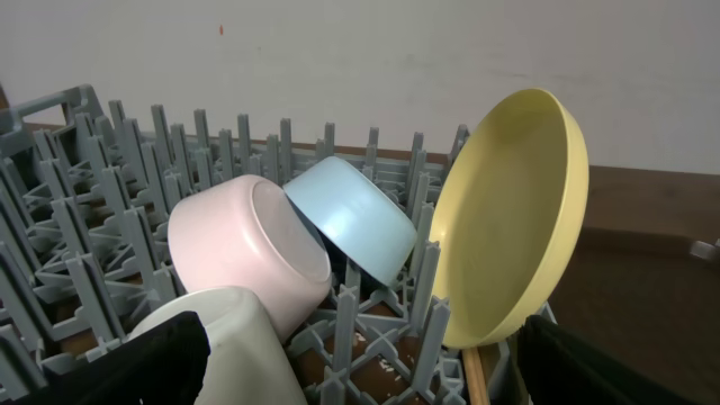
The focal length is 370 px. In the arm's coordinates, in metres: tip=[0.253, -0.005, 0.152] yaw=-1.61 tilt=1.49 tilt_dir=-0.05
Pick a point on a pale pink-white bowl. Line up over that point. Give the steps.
Pale pink-white bowl: pixel (243, 242)
Going straight down, the gripper lands: below the picture
Gap right in the picture ≈ -0.061 m
Gap up in the picture ≈ 0.097 m
Picture right, in the arm's axes = (cos(yaw), sin(yaw)) = (cos(-1.61), sin(-1.61)) = (-0.039, -0.999)
Picture up, in the arm's axes = (-sin(yaw), cos(yaw)) = (0.999, -0.039)
Move = gap right × picture right + gap up × picture up = -0.061 × (-0.039, -0.999) + 0.097 × (0.999, -0.039) = (0.099, 0.057) m
New position = tip + move = (0.253, -0.005) + (0.099, 0.057) = (0.352, 0.052) m
Distance to move = √(0.099² + 0.057²) = 0.114 m
Lined up to begin with (within 0.02 m)? 0.114 ≥ 0.02, so no
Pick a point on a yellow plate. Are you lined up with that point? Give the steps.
Yellow plate: pixel (513, 196)
Going straight down, the gripper lands: below the picture
Gap right in the picture ≈ 0.117 m
Gap up in the picture ≈ 0.171 m
Picture right, in the arm's axes = (cos(yaw), sin(yaw)) = (cos(-1.61), sin(-1.61)) = (-0.039, -0.999)
Picture up, in the arm's axes = (-sin(yaw), cos(yaw)) = (0.999, -0.039)
Move = gap right × picture right + gap up × picture up = 0.117 × (-0.039, -0.999) + 0.171 × (0.999, -0.039) = (0.166, -0.124) m
New position = tip + move = (0.253, -0.005) + (0.166, -0.124) = (0.419, -0.129) m
Distance to move = √(0.166² + (-0.124)²) = 0.207 m
Lined up (within 0.02 m)? 0.207 ≥ 0.02, so no
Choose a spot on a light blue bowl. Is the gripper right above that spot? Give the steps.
Light blue bowl: pixel (339, 198)
Going straight down, the gripper lands: below the picture
Gap right in the picture ≈ -0.011 m
Gap up in the picture ≈ 0.151 m
Picture right, in the arm's axes = (cos(yaw), sin(yaw)) = (cos(-1.61), sin(-1.61)) = (-0.039, -0.999)
Picture up, in the arm's axes = (-sin(yaw), cos(yaw)) = (0.999, -0.039)
Move = gap right × picture right + gap up × picture up = -0.011 × (-0.039, -0.999) + 0.151 × (0.999, -0.039) = (0.151, 0.005) m
New position = tip + move = (0.253, -0.005) + (0.151, 0.005) = (0.404, 0.000) m
Distance to move = √(0.151² + 0.005²) = 0.151 m
Lined up (within 0.02 m)? 0.151 ≥ 0.02, so no
